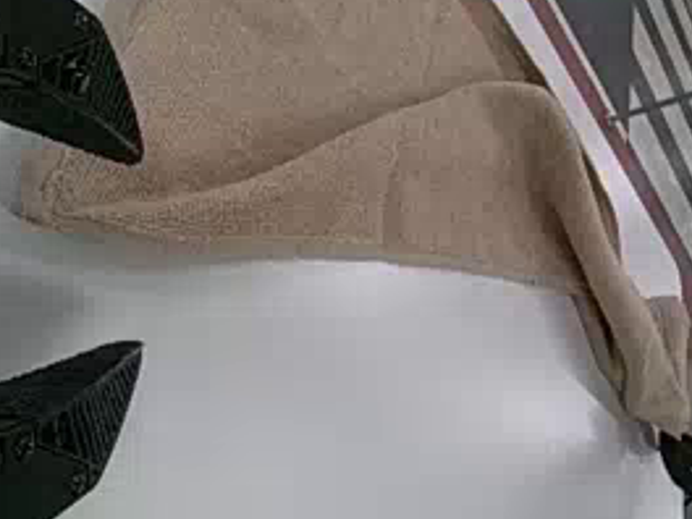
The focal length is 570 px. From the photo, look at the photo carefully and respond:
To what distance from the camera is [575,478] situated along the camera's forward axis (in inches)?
18.78

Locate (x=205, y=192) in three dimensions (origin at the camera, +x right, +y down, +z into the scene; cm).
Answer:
(-6.1, -2.9, 24.5)

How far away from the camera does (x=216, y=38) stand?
10.63 inches

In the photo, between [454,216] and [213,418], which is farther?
[454,216]

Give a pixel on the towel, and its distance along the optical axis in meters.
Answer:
[313, 85], 0.315 meters

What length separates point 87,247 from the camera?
0.703 feet

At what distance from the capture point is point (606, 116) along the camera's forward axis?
331.8 centimetres

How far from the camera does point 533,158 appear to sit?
0.477 metres

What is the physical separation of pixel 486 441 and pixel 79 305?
0.934ft

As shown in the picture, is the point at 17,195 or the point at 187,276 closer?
the point at 17,195

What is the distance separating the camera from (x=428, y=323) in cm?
36.3

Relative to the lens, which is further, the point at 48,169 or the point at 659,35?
the point at 659,35

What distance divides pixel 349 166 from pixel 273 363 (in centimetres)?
11.9

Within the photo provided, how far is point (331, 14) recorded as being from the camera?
0.335m

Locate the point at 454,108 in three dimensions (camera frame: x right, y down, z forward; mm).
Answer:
(79, -110, 414)

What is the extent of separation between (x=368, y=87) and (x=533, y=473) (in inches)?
12.06

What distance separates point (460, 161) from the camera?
1.354 ft

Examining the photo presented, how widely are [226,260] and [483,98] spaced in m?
0.263
